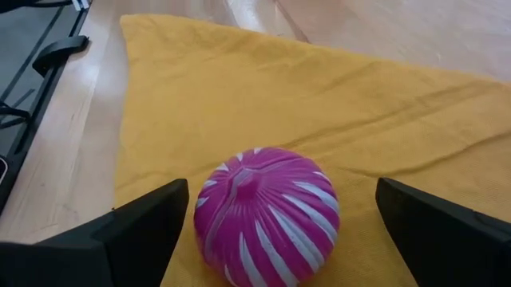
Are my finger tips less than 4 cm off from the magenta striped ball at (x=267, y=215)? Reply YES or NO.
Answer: YES.
